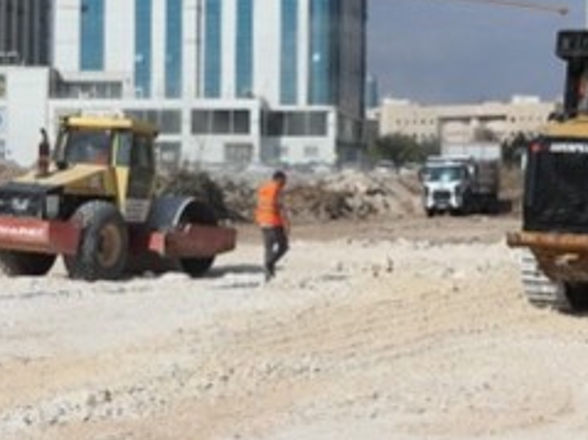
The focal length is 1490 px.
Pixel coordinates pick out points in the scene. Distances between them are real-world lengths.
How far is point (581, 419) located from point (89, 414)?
3430mm

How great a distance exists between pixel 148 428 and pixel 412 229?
36.0m

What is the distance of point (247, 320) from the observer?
16.6 m

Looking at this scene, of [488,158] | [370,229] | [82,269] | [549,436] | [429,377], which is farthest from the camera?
[488,158]

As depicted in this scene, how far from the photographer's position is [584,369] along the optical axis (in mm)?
12684

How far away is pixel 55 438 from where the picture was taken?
31.7 ft

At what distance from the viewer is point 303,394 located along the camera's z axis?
1137 centimetres

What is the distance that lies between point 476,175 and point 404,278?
36.0m

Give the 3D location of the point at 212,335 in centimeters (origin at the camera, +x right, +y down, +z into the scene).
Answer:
(-82, 118, 1525)

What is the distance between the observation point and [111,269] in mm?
22008

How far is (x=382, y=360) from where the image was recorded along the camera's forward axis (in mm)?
13408

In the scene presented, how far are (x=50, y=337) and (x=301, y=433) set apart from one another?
6.04m

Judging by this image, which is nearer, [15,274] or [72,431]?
[72,431]

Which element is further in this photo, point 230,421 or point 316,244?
point 316,244

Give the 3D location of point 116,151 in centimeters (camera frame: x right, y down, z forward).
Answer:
(-264, -103, 2231)

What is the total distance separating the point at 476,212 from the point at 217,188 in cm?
1278

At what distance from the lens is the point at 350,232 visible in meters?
44.7

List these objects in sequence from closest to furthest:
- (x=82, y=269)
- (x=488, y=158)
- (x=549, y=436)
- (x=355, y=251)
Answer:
(x=549, y=436)
(x=82, y=269)
(x=355, y=251)
(x=488, y=158)

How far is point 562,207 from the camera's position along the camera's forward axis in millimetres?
15348

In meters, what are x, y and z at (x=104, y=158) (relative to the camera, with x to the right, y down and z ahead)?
(-2.81, -0.92, 22.25)

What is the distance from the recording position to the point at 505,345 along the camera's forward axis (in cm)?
1425

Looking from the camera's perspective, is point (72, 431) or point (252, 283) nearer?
point (72, 431)

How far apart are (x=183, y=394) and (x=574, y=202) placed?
558 centimetres
